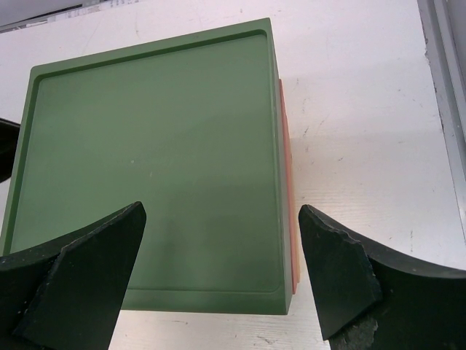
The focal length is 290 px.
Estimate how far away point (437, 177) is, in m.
0.34
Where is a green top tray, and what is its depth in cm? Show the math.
Position in the image: (153, 168)
Edges: (132, 46), (154, 310)
Apparent span = √((154 - 132)² + (310 - 46)²) = 265 px
True span ≈ 18.1 cm
Distance from the camera = focal length · true span / apparent span = 290 · 18.1 / 265 = 19.8 cm
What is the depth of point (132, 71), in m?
0.21
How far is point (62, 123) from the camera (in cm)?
21.5
